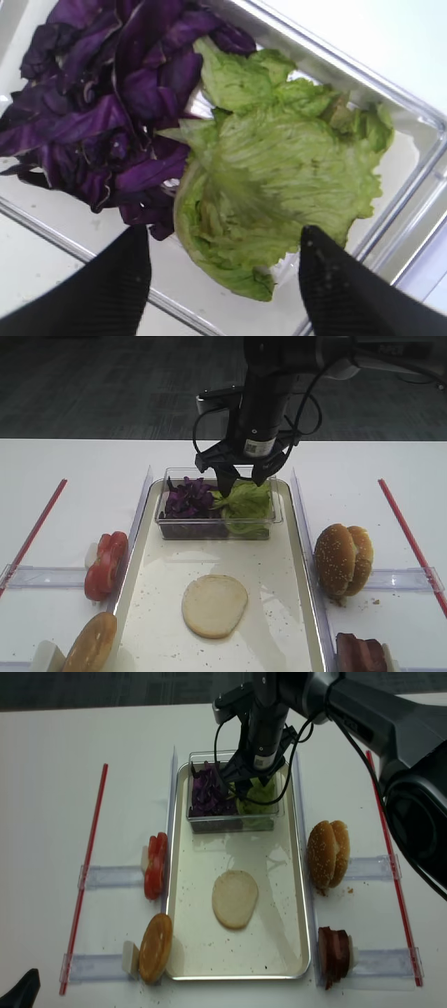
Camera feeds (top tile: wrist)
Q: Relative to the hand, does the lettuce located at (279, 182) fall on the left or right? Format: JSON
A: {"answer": "right"}
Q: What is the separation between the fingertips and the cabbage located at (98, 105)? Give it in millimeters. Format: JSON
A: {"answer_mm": 102}
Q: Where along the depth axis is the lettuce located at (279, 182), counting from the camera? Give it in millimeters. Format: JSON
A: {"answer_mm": 153}
